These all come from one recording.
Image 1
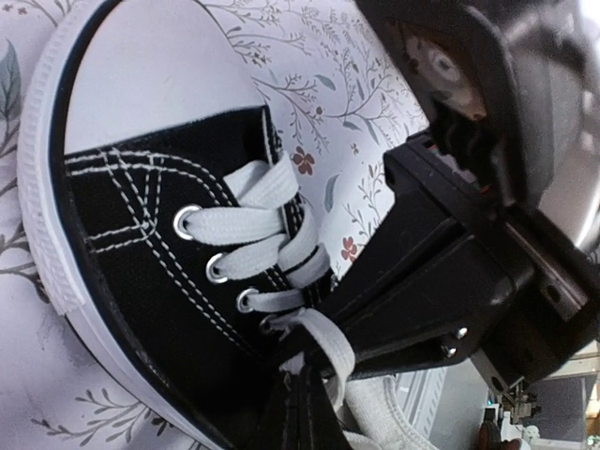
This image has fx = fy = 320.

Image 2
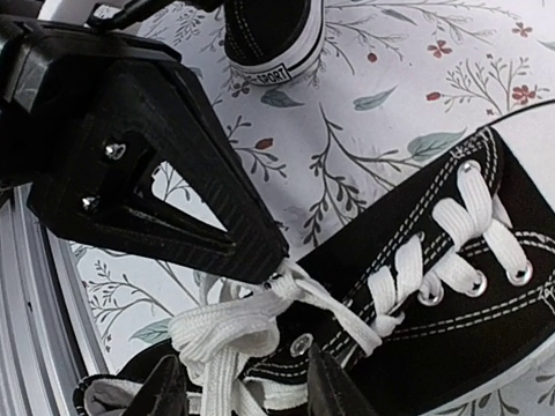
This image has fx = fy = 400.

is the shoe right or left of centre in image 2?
right
